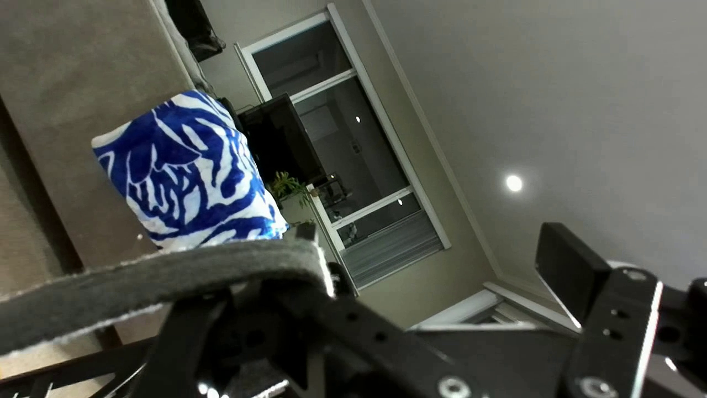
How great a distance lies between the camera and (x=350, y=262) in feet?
14.447

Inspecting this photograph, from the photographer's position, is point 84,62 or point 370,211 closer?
point 84,62

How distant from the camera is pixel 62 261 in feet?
5.006

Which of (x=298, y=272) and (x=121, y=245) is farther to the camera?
(x=121, y=245)

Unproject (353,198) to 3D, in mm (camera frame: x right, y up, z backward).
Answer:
(-28, 12, -4505)

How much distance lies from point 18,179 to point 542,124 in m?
2.641

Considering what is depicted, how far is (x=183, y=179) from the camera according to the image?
4.456 feet

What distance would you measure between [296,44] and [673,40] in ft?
12.513

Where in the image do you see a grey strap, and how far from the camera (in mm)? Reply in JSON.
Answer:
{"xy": [166, 284], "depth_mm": 103}

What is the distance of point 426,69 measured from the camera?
151.32 inches

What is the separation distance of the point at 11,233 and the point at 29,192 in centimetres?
21.9

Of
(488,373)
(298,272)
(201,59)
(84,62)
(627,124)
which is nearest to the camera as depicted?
(488,373)

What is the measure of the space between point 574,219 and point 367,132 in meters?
2.520

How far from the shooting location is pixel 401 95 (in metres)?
4.547

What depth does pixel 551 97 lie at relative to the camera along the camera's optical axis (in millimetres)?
2333

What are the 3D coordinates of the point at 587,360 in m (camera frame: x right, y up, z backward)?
(0.043, -0.030, -0.075)

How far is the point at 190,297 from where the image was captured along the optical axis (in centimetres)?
10.4

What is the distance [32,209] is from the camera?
1.502 meters
